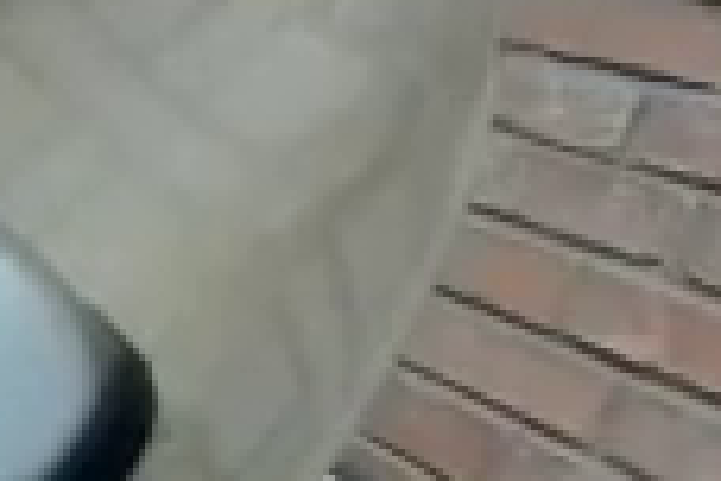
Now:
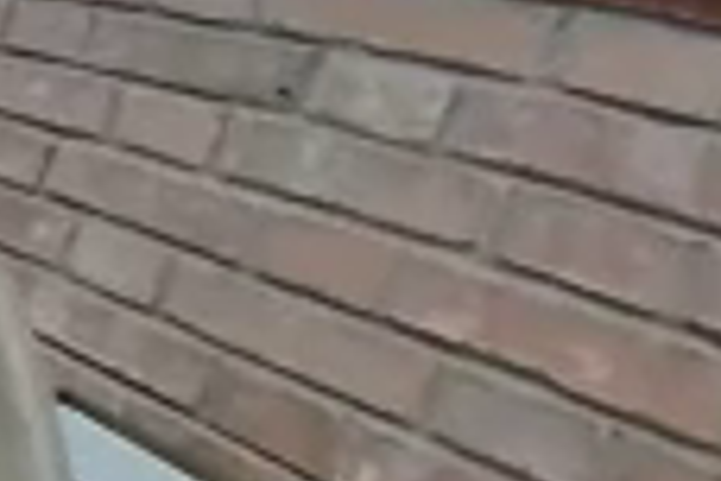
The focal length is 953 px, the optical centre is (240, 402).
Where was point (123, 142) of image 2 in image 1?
hidden
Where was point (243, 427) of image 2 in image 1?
[407, 441]
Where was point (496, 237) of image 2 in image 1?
[683, 253]
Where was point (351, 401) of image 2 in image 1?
[523, 419]
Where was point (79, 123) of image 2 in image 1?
hidden
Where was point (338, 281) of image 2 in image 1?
[512, 294]
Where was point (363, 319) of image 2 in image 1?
[538, 334]
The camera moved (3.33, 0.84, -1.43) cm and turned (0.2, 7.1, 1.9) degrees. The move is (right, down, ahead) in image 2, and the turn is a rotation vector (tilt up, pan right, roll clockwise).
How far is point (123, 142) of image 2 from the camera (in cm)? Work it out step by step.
Same point in image 1: hidden, so can't triangulate
Estimated depth ~ 78.3 cm
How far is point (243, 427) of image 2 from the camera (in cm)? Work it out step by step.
Same point in image 1: (407, 441)
Lens distortion: small
With the camera's turn undone = (407, 441) rotated by (-0.2, -7.1, -1.9) degrees = (289, 440)
Shift in x = 289 - 243 = 46 px
Pixels from centre = 289 - 240 = 49 px
Depth = (focal length * move right - pixels from centre * move ahead) / shift = (953 * 3.33 - 49 * (-1.43)) / 46 = (3173.49 - (-70.07)) / 46 = 3243.56 / 46 = 70.5 cm
